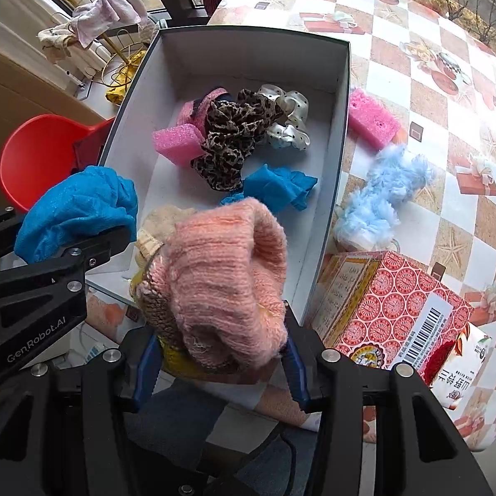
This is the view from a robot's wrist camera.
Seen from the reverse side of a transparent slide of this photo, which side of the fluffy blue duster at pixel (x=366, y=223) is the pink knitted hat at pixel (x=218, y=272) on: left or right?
Right

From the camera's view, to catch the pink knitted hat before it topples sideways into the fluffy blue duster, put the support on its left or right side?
Right

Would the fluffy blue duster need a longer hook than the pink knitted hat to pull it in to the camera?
Yes

